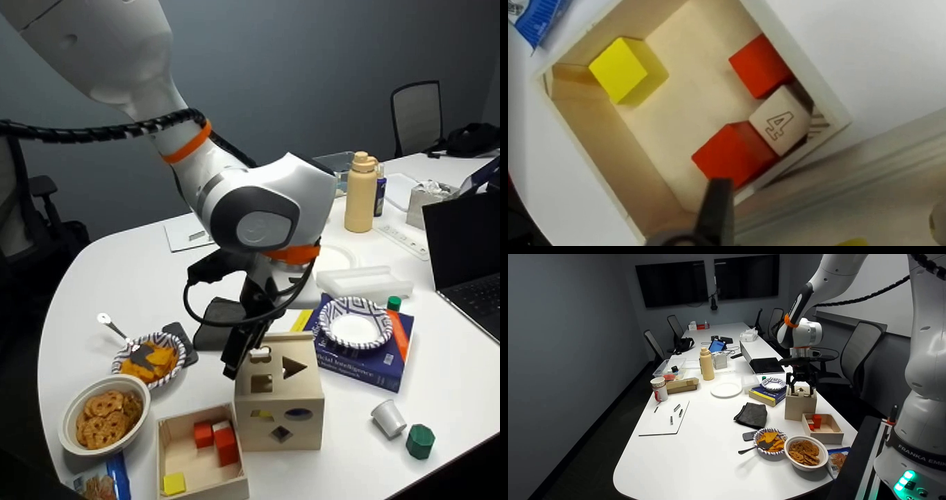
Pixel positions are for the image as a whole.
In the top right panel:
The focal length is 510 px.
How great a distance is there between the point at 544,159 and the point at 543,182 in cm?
1.7

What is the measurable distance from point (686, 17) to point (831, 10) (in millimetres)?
94

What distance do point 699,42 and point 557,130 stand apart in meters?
0.126

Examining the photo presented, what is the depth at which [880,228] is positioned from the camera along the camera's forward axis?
17.5 centimetres

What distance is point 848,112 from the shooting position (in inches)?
12.10

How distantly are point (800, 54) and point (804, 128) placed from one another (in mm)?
48

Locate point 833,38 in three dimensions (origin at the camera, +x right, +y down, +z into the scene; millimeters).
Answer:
(65, -52, 308)

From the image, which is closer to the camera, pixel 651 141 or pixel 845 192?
pixel 845 192

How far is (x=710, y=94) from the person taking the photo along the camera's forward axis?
33.4 centimetres

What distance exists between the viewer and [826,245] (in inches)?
7.18

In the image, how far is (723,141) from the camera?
10.61 inches

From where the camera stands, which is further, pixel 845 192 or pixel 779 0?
pixel 779 0

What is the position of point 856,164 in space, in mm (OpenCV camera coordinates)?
(49, 16, 189)

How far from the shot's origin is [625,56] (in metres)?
0.319

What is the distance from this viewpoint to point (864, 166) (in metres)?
0.173

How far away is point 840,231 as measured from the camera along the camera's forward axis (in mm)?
180

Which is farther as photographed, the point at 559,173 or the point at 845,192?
the point at 559,173
